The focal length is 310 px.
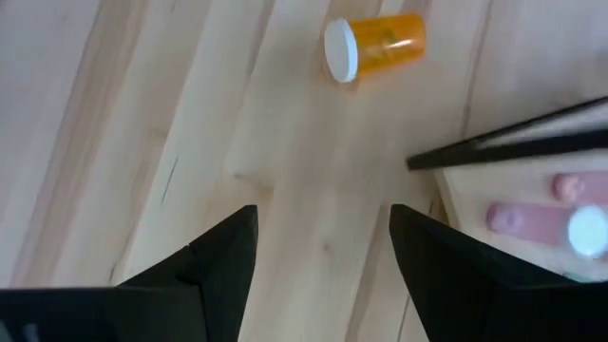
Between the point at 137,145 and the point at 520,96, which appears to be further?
the point at 520,96

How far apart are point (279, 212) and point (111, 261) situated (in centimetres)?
12.6

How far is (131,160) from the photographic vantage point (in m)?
0.23

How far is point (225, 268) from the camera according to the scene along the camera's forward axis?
70 millimetres

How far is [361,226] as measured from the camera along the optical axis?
25.0 centimetres

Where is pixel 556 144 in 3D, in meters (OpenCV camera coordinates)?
(0.120, -0.011, 0.143)

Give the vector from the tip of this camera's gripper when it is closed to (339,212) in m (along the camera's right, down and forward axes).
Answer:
(0.020, 0.016, 0.138)

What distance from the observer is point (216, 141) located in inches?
9.25

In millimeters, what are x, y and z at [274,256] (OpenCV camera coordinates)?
(-21, 68, 238)

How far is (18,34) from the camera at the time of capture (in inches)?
8.53

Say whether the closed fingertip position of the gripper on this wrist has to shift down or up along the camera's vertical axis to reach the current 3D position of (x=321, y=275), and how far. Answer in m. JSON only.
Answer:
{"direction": "down", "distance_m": 0.066}

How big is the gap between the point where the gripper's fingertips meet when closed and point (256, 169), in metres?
0.14

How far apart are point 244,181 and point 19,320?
0.666ft

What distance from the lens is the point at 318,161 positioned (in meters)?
0.25

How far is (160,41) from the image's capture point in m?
0.23

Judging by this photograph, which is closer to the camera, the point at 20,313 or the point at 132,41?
the point at 20,313

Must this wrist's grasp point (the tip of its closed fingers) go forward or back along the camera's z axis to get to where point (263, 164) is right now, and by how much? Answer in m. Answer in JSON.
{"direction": "forward", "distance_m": 0.130}

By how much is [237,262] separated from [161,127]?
0.602 ft

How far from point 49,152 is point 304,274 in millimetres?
206

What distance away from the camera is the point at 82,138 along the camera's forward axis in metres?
0.22

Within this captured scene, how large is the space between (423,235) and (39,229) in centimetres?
25.4

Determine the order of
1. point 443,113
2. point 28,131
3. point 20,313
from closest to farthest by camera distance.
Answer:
point 20,313
point 28,131
point 443,113

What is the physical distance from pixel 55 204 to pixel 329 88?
0.22 meters

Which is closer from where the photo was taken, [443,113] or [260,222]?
[260,222]

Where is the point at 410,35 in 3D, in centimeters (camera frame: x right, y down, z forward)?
(8.1, -9.9, 22.7)

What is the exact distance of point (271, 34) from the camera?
245mm

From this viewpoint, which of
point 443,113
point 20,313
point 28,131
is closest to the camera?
point 20,313
